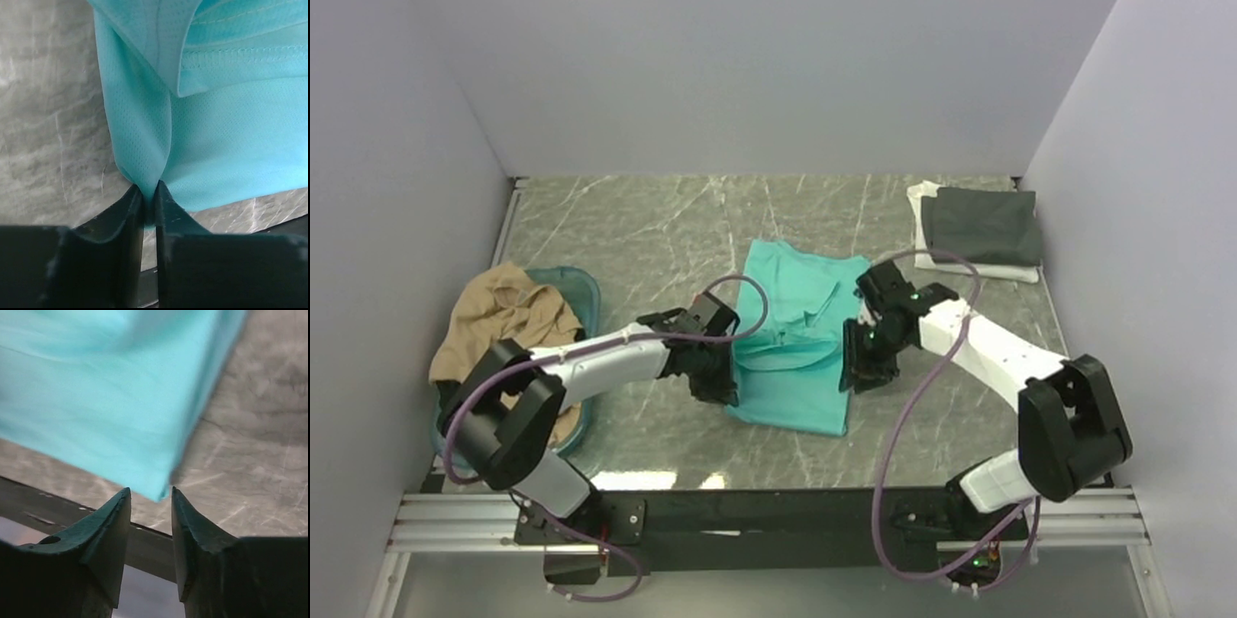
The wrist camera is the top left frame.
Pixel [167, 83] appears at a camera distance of 11.6 cm.
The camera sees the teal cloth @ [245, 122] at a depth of 15.3 cm.
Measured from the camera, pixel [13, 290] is 2.9 cm away.
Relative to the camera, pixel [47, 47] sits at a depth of 10.6 cm.
